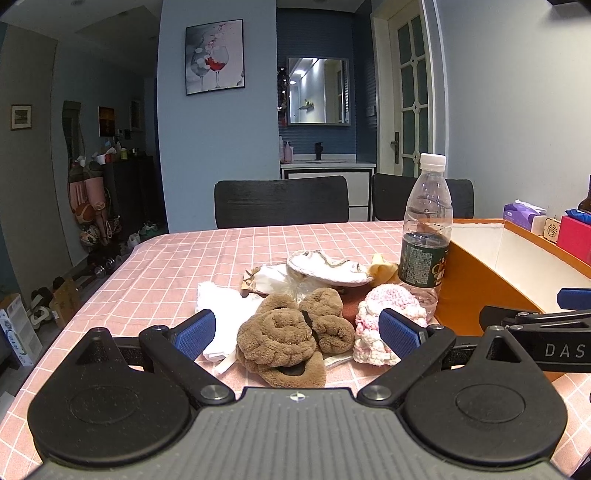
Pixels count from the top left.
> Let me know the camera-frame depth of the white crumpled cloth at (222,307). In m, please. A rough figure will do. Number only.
0.34
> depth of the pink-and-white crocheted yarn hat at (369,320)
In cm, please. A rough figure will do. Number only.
28
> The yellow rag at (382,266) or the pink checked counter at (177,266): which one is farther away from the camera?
pink checked counter
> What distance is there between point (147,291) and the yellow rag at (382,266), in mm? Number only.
411
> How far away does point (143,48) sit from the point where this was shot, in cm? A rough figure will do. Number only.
249
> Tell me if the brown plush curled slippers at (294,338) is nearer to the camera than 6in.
No.
